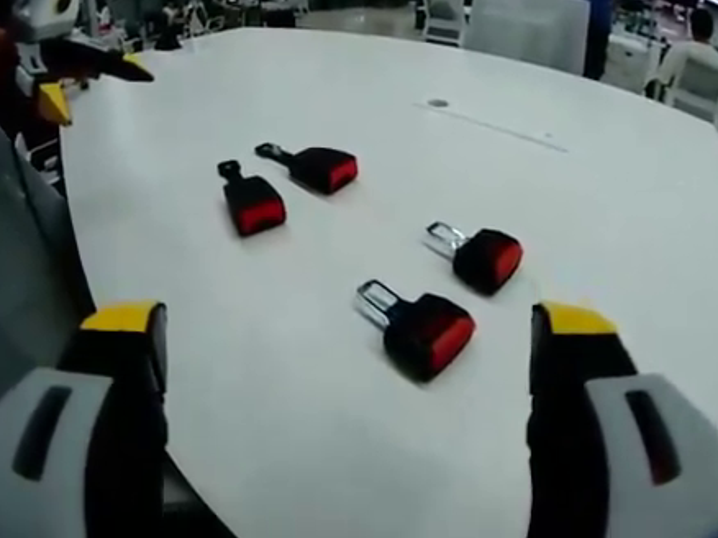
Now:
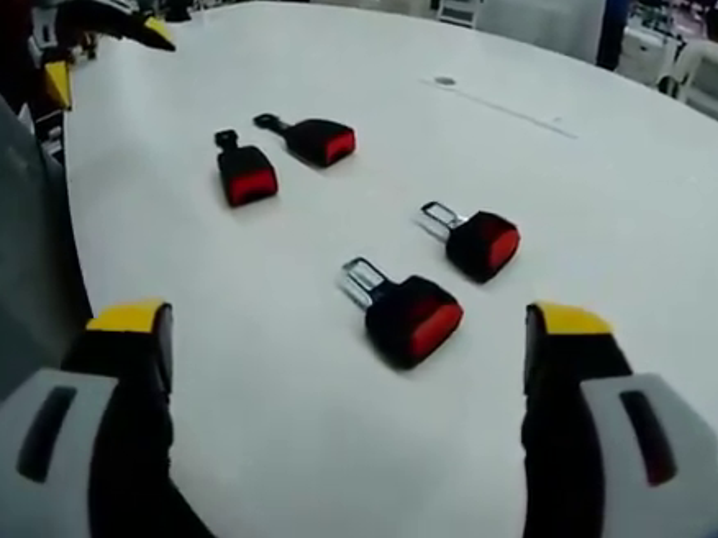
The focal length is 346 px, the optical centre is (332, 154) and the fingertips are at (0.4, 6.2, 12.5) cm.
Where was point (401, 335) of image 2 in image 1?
[420, 349]
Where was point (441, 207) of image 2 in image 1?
[445, 227]
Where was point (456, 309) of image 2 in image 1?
[469, 322]
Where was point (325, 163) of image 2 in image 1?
[329, 190]
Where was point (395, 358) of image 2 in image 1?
[415, 371]
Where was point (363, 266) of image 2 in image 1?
[376, 288]
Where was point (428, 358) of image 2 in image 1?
[445, 370]
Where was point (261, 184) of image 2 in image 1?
[270, 213]
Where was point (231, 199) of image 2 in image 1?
[241, 229]
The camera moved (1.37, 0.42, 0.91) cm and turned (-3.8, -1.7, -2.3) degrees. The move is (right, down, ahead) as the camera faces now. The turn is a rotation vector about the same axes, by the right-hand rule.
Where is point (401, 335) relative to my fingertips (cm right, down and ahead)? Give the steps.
Match in image 1: (420, 349)
Lens distortion: too large to triangulate
Estimated depth ≈ 17.2 cm
Right of the camera ≈ 3.9 cm
Down from the camera ≈ 10.2 cm
Offset = (right, down, depth) - fingertips = (3.9, 10.2, 17.2) - (0.4, 6.2, 12.5) = (3.5, 4.0, 4.7) cm
Between the fingers? no
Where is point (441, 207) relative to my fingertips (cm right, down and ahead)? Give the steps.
Match in image 1: (445, 227)
Lens distortion: too large to triangulate
Estimated depth ≈ 29.0 cm
Right of the camera ≈ 9.6 cm
Down from the camera ≈ 4.7 cm
Offset = (right, down, depth) - fingertips = (9.6, 4.7, 29.0) - (0.4, 6.2, 12.5) = (9.2, -1.5, 16.5) cm
Between the fingers? no
